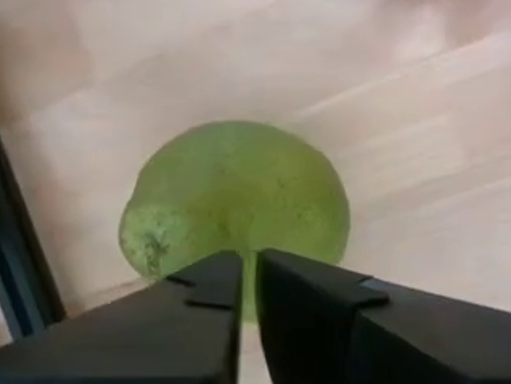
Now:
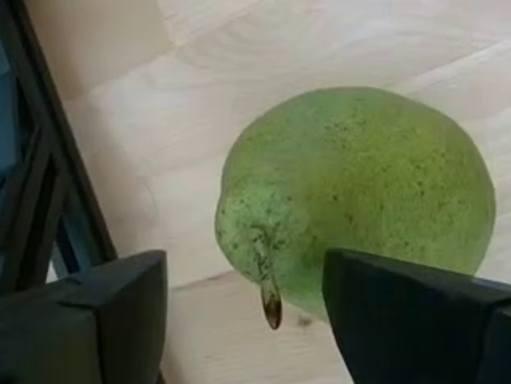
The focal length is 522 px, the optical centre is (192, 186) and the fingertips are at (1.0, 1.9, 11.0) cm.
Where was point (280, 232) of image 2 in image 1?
[166, 239]
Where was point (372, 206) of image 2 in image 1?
[243, 217]
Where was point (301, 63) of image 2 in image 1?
[205, 97]
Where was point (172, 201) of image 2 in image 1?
[96, 214]
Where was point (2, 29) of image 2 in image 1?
out of view
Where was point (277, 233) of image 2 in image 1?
[164, 240]
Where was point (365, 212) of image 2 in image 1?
[237, 223]
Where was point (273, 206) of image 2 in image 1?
[163, 219]
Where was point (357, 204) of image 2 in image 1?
[230, 216]
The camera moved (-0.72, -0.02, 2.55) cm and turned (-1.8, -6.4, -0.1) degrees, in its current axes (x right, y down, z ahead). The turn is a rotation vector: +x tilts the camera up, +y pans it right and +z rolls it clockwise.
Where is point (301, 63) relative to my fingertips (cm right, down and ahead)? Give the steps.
In image 1: (205, 97)
Lens distortion: small
With the camera's turn undone = (205, 97) rotated by (1.8, 6.4, 0.1) degrees = (264, 79)
Parallax in x = 264 - 301 = -37 px
Pixels from centre = 264 - 192 = 72 px
Depth = (focal length * move right - pixels from centre * move ahead) / parallax = (522 * (-0.72) - 72 * 2.55) / (-37) = (-375.84 - 183.6) / (-37) = -559.44 / (-37) = 15.1 cm
Right of the camera = (x - centre x) * depth / focal length = (301 - 192) * 15.1 / 522 = 3.2 cm
Down from the camera = (y - centre y) * depth / focal length = (63 - 186) * 15.1 / 522 = -3.6 cm
Offset = (right, down, depth) - fingertips = (3.2, -3.6, 15.1) - (1.0, 1.9, 11.0) = (2.2, -5.5, 4.1) cm
Between the fingers? no
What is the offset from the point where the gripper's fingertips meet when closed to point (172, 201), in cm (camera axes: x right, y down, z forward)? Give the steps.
In image 1: (96, 214)
Lens distortion: small
With the camera's turn undone = (96, 214) rotated by (1.8, 6.4, 0.1) degrees = (155, 197)
Parallax in x = 155 - 172 = -17 px
Pixels from centre = 155 - 192 = -37 px
Depth = (focal length * move right - pixels from centre * move ahead) / parallax = (522 * (-0.72) - (-37) * 2.55) / (-17) = (-375.84 - (-94.35)) / (-17) = -281.49 / (-17) = 16.6 cm
Right of the camera = (x - centre x) * depth / focal length = (172 - 192) * 16.6 / 522 = -0.6 cm
Down from the camera = (y - centre y) * depth / focal length = (201 - 186) * 16.6 / 522 = 0.5 cm
Offset = (right, down, depth) - fingertips = (-0.6, 0.5, 16.6) - (1.0, 1.9, 11.0) = (-1.6, -1.4, 5.6) cm
Between the fingers? no
